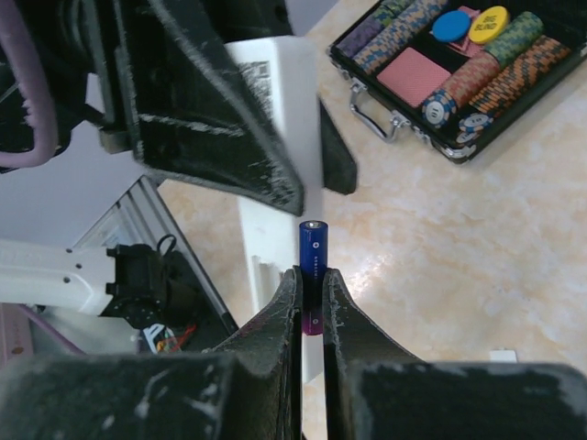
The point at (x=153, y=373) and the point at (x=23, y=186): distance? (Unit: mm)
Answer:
~774 mm
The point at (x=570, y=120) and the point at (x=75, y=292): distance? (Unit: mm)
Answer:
~580 mm
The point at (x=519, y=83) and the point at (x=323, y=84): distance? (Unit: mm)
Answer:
~303 mm
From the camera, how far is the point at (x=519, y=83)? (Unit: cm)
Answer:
~43.0 cm
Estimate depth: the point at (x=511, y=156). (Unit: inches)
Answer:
~17.5 in
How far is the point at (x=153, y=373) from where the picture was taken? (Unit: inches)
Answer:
~1.4 in
